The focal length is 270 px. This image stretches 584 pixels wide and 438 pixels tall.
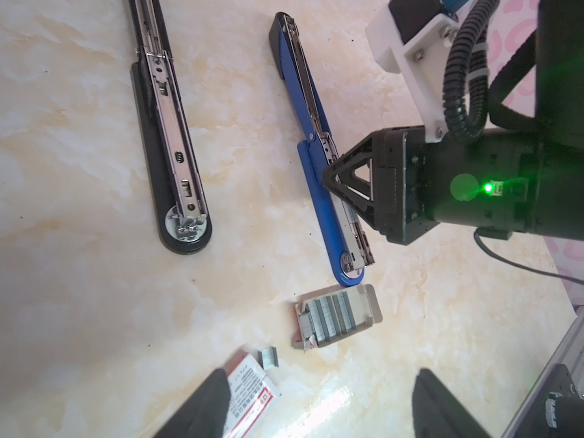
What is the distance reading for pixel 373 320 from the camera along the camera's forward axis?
0.26 m

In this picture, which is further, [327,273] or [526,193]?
[327,273]

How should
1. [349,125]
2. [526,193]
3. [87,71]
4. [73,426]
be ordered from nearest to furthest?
[526,193], [73,426], [87,71], [349,125]

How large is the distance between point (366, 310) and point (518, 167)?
0.18m

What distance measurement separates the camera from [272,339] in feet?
0.74

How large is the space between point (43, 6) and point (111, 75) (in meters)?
0.06

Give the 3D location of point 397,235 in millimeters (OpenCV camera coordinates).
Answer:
(66, 10, 164)

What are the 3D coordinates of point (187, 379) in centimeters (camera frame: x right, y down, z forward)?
(-7.1, 10.4, 19.4)

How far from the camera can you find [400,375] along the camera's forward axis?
10.57 inches

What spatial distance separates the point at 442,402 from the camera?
0.07m

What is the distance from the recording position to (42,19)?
22.8 cm

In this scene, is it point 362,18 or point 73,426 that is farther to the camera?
point 362,18

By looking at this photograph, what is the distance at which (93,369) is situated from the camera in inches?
6.95

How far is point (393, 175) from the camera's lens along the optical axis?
157 mm

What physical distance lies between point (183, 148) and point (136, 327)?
12.1 cm

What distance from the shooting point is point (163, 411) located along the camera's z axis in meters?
0.18

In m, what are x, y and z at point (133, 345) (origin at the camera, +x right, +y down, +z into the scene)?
(-0.102, 0.077, 0.188)

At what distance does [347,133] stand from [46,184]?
0.28 meters

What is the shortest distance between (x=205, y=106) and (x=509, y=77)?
23.6 cm

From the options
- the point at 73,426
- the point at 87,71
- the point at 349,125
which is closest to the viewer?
the point at 73,426

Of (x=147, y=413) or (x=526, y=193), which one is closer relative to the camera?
(x=526, y=193)

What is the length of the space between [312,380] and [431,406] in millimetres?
175

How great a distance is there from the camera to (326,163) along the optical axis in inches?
10.78
